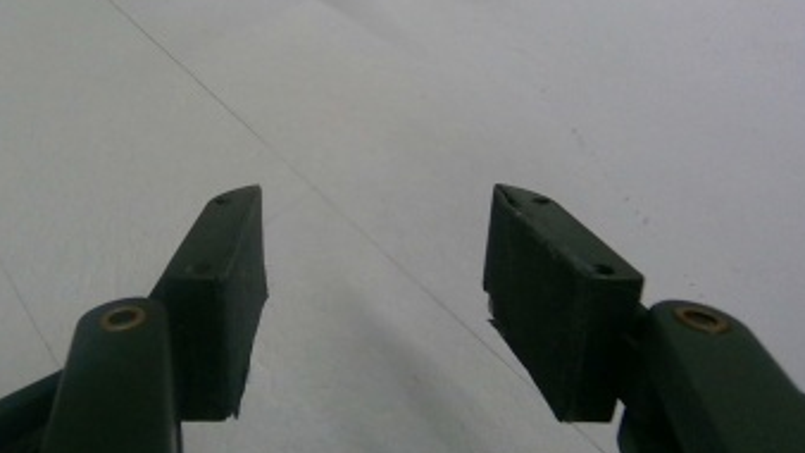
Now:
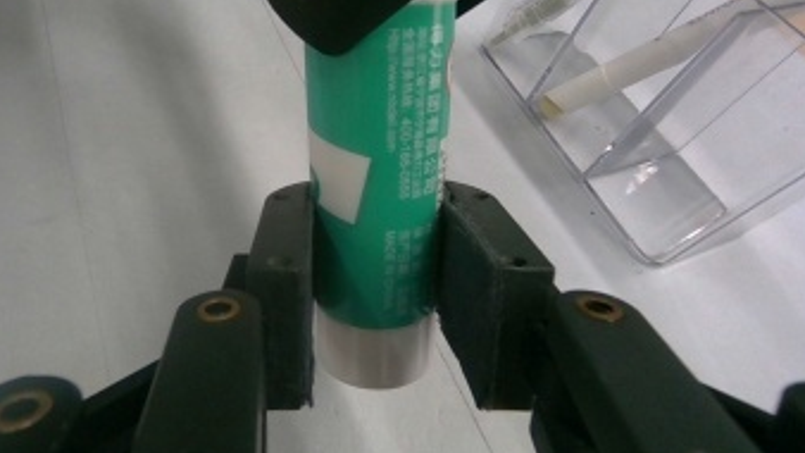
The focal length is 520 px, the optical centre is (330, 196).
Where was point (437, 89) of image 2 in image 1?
out of view
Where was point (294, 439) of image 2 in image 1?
[76, 144]
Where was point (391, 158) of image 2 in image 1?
out of view
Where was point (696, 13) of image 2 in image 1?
out of view
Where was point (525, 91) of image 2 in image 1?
out of view
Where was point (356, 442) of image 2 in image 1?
[122, 132]
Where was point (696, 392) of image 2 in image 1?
on the gripper
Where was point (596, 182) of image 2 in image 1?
out of view
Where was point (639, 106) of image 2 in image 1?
out of view
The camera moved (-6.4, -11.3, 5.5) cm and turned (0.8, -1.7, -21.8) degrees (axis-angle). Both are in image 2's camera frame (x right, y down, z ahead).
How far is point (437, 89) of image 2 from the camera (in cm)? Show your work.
Same point in image 1: out of view, so can't triangulate
Estimated depth ~ 8.1 cm
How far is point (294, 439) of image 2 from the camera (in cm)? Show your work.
Same point in image 1: (76, 144)
Lens distortion: small
Corrected for the turn = (76, 144) rotated by (-0.8, 1.7, 21.8) degrees = (130, 65)
Disparity in y = 65 - 439 = -374 px
Pixels from centre = 65 - 196 = -131 px
Depth = (focal length * move down - pixels from centre * move ahead) / disparity = (520 * (-11.3) - (-131) * 5.5) / (-374) = (-5876 - (-720.5)) / (-374) = -5155.5 / (-374) = 13.8 cm
